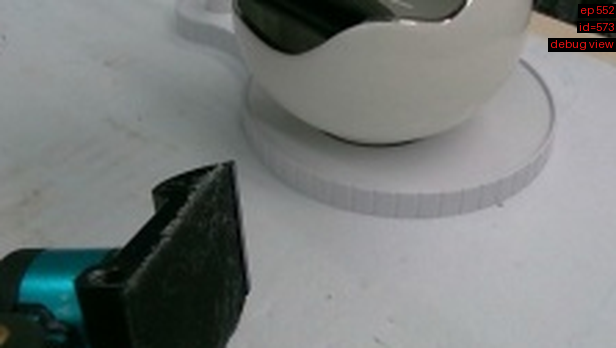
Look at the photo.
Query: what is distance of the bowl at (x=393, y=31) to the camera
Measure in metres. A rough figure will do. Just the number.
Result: 0.22
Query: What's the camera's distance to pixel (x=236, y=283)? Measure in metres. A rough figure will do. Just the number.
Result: 0.11
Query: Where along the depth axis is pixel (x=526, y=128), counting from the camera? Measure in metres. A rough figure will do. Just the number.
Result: 0.30
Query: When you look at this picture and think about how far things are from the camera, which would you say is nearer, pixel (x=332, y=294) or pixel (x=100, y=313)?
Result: pixel (x=100, y=313)
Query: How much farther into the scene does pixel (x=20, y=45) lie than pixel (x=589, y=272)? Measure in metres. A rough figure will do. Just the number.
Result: 0.16
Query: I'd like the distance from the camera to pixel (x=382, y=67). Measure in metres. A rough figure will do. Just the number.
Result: 0.23
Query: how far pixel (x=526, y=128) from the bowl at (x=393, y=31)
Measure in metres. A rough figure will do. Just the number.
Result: 0.12
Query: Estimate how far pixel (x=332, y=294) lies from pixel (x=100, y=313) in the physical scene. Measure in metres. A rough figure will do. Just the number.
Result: 0.17
